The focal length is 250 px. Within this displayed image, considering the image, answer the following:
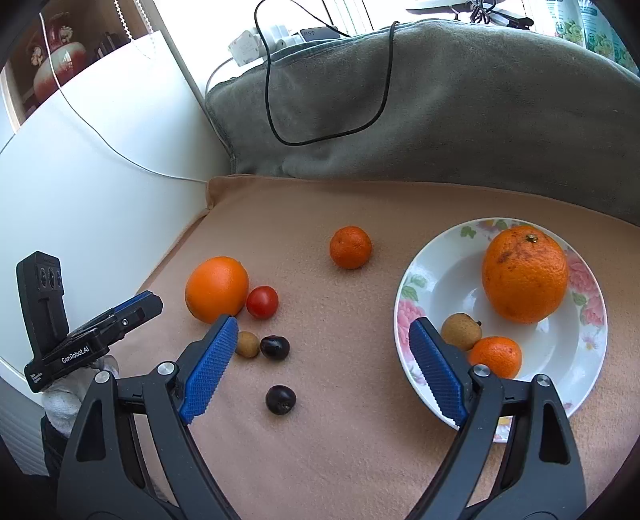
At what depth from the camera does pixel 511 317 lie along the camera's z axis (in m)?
0.127

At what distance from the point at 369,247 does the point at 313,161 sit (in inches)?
6.82

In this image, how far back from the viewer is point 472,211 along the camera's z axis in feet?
0.720

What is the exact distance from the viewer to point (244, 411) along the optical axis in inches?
6.65

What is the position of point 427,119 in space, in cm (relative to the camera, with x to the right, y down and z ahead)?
(9.9, -12.4, 19.0)

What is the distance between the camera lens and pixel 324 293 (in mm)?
230

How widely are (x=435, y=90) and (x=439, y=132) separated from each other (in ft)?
0.138

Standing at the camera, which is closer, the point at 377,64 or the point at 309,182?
the point at 377,64

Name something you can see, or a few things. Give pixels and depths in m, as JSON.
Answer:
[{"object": "longan", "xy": [461, 331], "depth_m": 0.138}, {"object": "floral plate", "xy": [440, 275], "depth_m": 0.179}, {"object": "mandarin", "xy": [495, 357], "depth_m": 0.108}]

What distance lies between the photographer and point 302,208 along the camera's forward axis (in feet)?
1.090

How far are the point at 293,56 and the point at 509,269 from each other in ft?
0.924

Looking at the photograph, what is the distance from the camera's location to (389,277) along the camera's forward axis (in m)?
0.217

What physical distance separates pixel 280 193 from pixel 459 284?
296 millimetres

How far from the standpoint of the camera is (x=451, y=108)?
17.0 cm

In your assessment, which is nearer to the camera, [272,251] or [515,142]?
[515,142]

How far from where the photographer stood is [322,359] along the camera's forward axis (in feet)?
0.612

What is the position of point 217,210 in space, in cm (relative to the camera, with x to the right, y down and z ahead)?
(-18.9, -7.7, 41.9)

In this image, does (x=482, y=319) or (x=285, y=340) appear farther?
(x=285, y=340)
